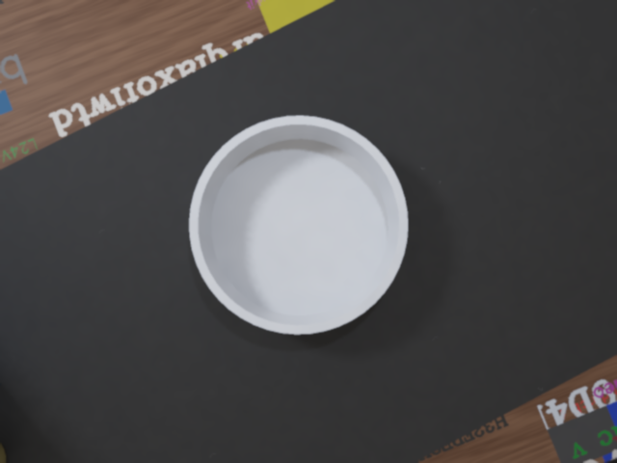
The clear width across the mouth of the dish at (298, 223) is 0.117 m.
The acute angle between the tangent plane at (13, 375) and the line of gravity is 90°.
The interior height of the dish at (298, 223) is 0.028 m.
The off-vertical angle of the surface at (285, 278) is 90°.
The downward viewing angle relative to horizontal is 87°.
